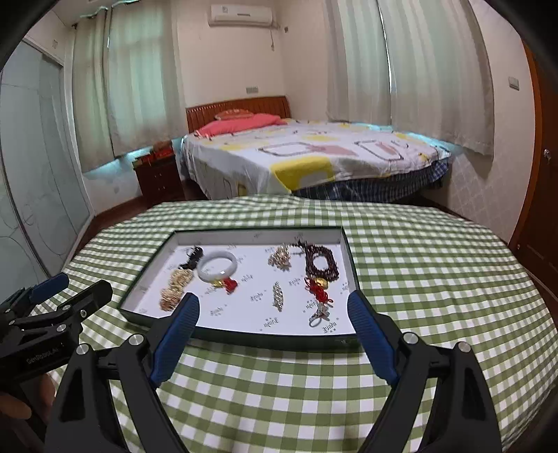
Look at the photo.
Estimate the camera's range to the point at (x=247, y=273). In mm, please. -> 334 mm, roughly.
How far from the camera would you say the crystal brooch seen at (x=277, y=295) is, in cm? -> Approximately 28.9 cm.
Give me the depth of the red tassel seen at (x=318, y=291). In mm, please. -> I'd estimate 274 mm.
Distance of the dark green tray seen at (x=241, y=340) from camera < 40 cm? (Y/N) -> Y.
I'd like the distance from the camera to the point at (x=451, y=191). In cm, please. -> I'd say 116.2 cm.
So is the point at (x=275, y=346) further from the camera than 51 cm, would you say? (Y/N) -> N.
